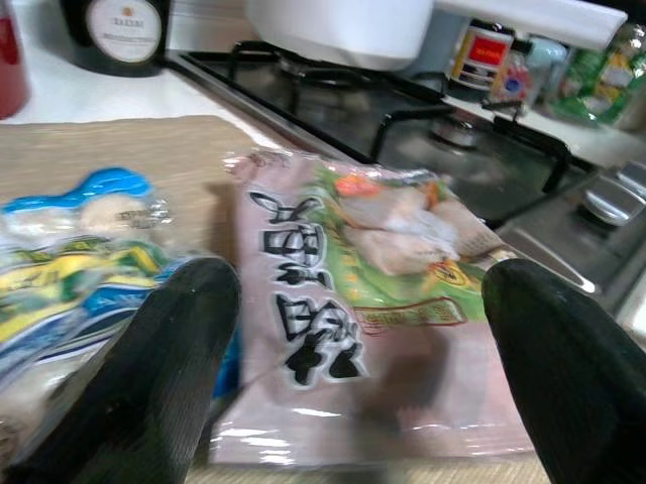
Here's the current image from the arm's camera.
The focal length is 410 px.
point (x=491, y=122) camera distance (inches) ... 15
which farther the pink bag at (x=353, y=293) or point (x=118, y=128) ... point (x=118, y=128)
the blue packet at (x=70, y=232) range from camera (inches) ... 6
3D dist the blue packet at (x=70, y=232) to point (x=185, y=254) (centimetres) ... 4
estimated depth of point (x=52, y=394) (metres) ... 0.10
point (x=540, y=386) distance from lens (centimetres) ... 8
